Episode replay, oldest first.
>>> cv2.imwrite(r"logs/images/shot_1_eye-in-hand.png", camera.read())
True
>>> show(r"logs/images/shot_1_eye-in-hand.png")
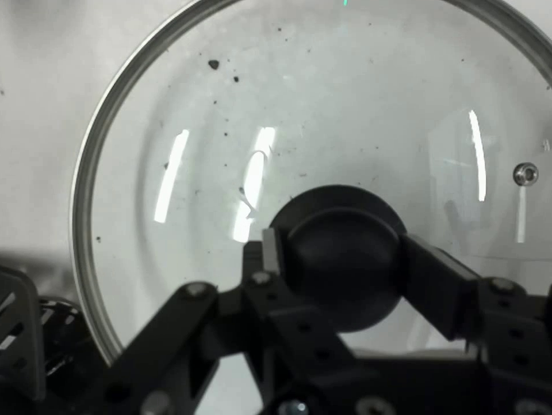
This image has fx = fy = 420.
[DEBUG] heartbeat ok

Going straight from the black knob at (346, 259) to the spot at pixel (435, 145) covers 0.110 meters.
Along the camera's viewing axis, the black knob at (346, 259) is 0.146 meters out.
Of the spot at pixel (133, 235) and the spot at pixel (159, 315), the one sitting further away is the spot at pixel (133, 235).
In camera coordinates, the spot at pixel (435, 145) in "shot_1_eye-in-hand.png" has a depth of 0.225 meters.
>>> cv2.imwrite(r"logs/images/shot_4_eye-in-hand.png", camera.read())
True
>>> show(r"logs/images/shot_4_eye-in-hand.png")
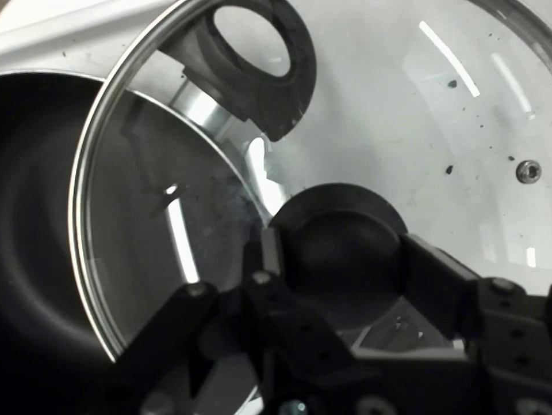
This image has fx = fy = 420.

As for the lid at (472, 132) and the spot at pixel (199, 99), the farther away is the lid at (472, 132).
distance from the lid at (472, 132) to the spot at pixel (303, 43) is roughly 0.193 meters
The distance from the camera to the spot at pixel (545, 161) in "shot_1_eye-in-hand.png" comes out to 0.220 meters.
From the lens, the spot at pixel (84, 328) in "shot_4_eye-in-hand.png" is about 0.365 meters away.
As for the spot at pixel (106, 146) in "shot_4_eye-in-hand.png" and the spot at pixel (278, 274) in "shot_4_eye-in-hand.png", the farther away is the spot at pixel (106, 146) in "shot_4_eye-in-hand.png".
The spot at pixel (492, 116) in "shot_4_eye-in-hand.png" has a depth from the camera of 0.335 meters.
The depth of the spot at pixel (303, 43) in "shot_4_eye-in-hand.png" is 0.208 meters.
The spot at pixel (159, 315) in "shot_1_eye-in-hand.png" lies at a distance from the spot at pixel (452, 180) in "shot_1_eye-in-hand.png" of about 0.177 meters.
